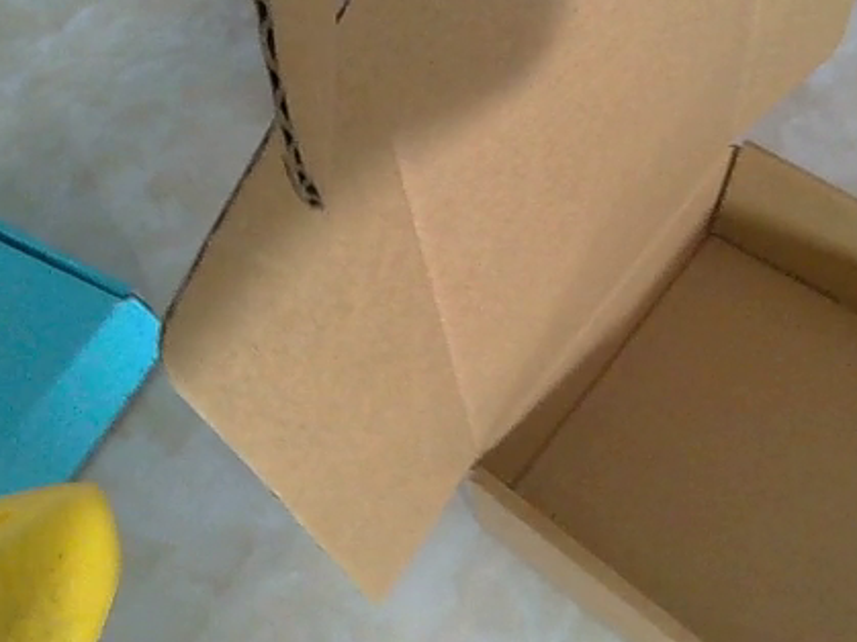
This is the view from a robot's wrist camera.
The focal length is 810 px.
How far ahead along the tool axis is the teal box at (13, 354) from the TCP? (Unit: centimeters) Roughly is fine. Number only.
14
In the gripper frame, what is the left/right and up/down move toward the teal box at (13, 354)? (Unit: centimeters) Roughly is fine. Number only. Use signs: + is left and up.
(+16, -7)
